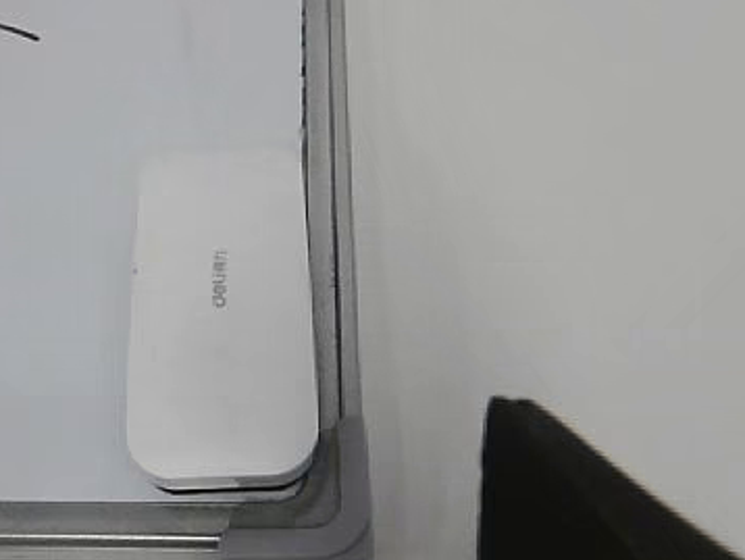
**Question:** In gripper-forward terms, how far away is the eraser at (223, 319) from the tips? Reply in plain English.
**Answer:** Around 21.3 centimetres forward.

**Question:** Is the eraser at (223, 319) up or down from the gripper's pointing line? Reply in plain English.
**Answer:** The gripper should go down.

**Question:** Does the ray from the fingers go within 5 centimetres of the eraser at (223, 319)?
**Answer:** no

